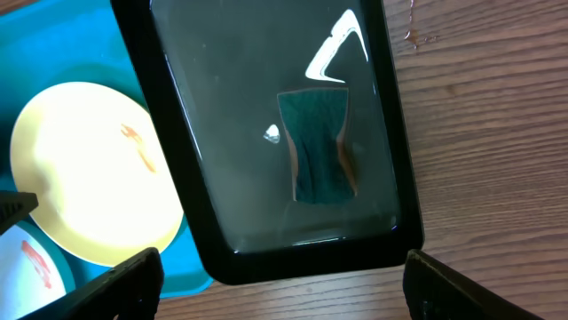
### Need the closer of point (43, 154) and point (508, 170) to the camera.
Point (508, 170)

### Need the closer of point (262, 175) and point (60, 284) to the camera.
Point (262, 175)

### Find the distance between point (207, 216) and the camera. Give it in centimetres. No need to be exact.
27cm

